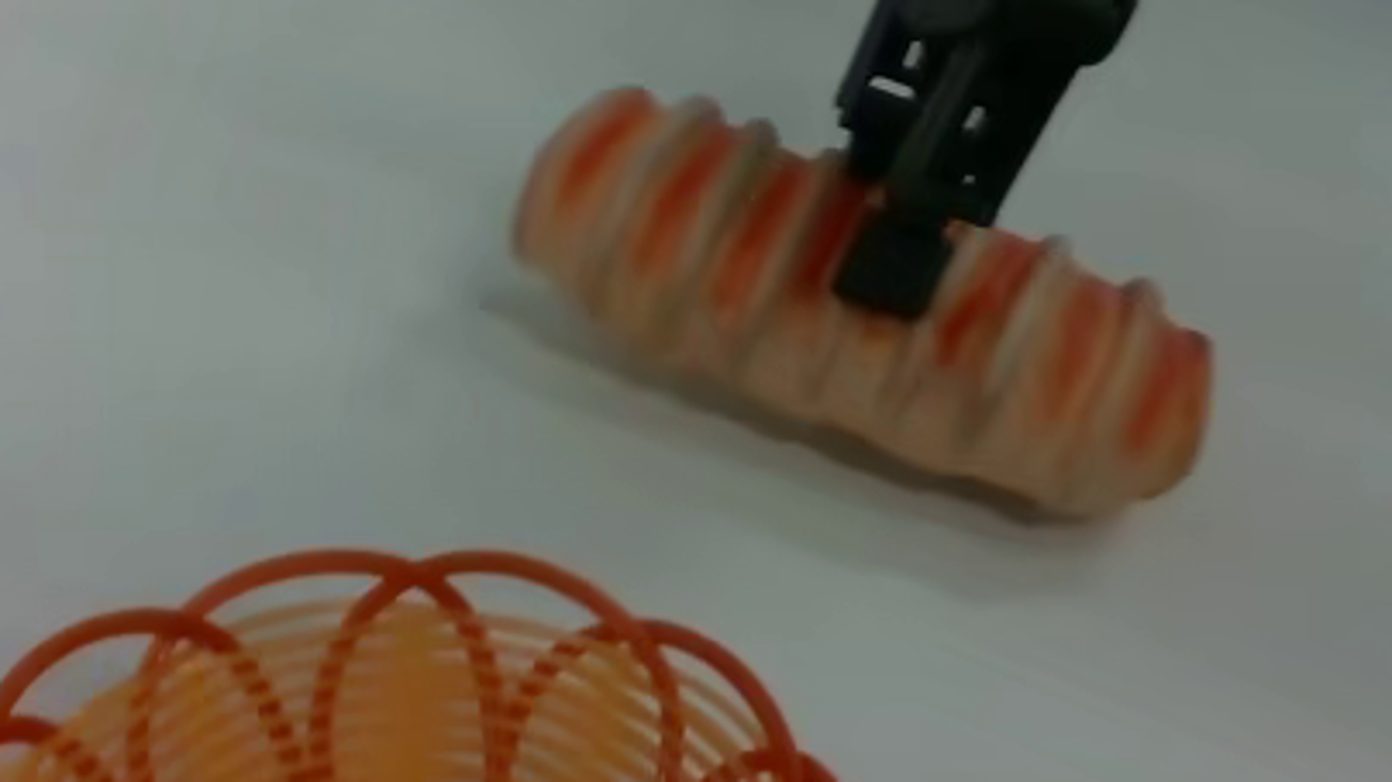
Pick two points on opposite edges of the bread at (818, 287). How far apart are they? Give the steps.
Real span ≈ 13.4 cm
Edges: (533, 174), (1201, 441)
Span in the image = √((1201 − 533)² + (441 − 174)²) = 719 px
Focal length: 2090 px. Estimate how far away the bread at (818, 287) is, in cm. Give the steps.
Depth = focal length × real span ÷ span in the image = 2090 × 13.4 ÷ 719 = 39.0 cm
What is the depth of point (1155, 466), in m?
0.383
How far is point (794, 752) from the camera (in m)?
0.290
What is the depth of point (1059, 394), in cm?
38.2
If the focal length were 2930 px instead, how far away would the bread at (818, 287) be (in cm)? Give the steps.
Depth = focal length × real span ÷ span in the image = 2930 × 13.4 ÷ 719 = 54.6 cm
